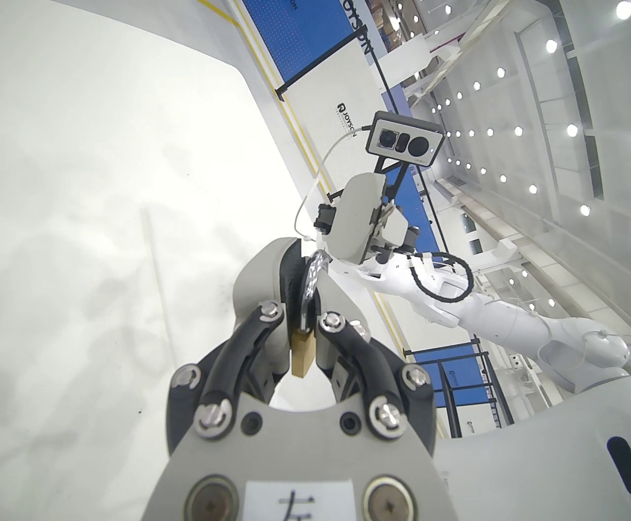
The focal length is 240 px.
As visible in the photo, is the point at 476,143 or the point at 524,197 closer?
the point at 524,197

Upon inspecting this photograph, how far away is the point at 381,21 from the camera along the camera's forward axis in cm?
501.4

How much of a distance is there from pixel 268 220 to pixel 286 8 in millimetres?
3256

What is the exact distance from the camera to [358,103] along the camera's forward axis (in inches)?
104.35

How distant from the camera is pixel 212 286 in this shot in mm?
323

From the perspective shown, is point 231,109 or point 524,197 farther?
point 524,197

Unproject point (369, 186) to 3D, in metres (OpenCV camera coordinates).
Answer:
(0.041, -0.048, 0.152)

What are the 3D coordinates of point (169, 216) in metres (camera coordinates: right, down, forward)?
(-0.173, -0.057, 0.294)

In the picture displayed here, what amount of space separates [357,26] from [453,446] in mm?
3462

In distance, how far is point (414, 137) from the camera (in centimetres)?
21.2

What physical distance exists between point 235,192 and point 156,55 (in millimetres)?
238

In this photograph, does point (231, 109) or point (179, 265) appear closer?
point (179, 265)

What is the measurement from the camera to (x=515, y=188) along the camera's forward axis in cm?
502.0

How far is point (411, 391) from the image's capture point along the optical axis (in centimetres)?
7.3

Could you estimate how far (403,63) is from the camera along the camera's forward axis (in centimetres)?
444.8

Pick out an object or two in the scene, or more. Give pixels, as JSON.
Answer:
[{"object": "small brass padlock", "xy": [301, 352]}]

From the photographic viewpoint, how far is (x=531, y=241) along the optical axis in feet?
15.950

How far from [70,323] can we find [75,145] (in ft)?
0.574
